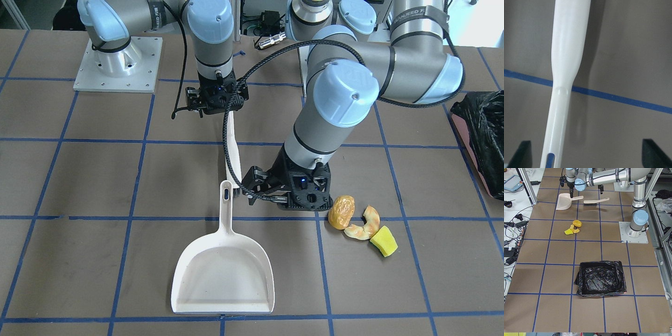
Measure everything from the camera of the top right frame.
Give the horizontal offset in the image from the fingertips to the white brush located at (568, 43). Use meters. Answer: left: 0.017
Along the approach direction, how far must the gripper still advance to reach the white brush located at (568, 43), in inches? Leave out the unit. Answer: 2.2
